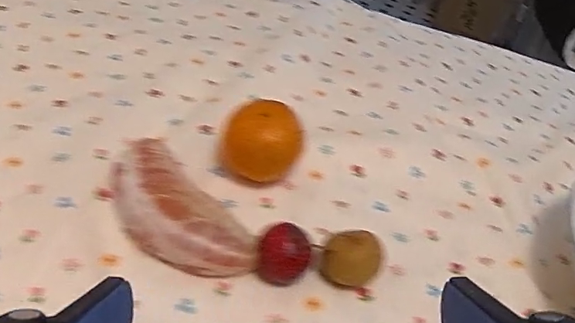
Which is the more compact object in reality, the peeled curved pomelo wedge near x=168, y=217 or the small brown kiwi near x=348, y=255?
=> the small brown kiwi
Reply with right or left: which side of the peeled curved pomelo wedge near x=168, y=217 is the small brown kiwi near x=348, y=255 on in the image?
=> right
